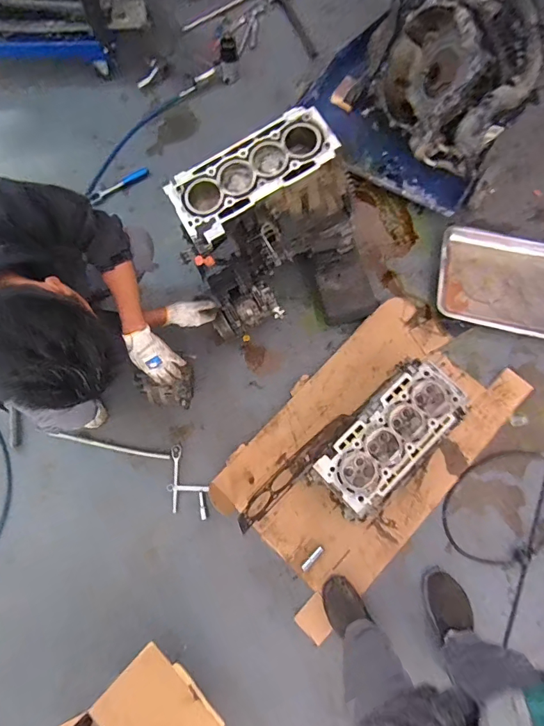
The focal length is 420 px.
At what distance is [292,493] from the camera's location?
4.119 ft

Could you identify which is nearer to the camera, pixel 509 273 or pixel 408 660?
pixel 408 660

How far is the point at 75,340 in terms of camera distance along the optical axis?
0.69 m

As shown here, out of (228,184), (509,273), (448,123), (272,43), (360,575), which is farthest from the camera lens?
(272,43)

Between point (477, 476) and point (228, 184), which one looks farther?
point (477, 476)

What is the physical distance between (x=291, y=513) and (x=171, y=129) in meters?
1.49

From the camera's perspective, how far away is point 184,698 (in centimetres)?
100.5

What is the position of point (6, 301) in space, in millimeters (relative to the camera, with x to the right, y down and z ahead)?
(-416, -97, 666)

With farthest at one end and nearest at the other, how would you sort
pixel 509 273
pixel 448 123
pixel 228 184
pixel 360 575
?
pixel 509 273 > pixel 448 123 > pixel 360 575 > pixel 228 184

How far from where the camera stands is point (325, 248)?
1.38m

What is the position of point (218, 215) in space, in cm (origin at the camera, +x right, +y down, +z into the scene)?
(-13.4, -36.9, 106.1)

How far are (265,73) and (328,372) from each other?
1354mm

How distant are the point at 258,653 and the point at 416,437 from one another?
0.72 metres

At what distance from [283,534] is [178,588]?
1.124 feet

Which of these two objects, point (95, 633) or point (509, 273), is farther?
point (509, 273)

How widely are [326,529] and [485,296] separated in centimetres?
98.5

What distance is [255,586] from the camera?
3.957ft

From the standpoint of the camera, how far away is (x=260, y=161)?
1080mm

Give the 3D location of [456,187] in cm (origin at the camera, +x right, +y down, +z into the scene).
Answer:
(63.1, -60.0, 145.0)

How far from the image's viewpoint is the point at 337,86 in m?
1.56

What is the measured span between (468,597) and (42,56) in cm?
251.6

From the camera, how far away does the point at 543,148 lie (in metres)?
1.63

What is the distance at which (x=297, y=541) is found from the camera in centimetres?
123.5
